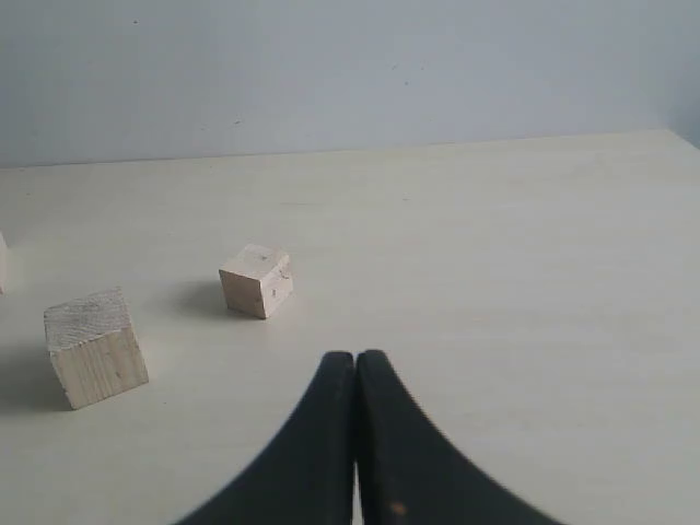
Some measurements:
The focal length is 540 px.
**Question:** From the camera's viewpoint, is pixel <78, 505> closer in than pixel <42, 189>? (yes/no)
**Answer:** yes

**Question:** Please report the distance between the lens and pixel <430, 90>. Use inches. Round it. Number only.
**Answer:** 26

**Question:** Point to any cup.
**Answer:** cup not found

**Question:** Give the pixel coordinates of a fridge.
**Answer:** not visible

**Question:** Tell me the distance from the camera to the small wood cube near <257, 280>. Use inches. Round it. Number only.
**Answer:** 16

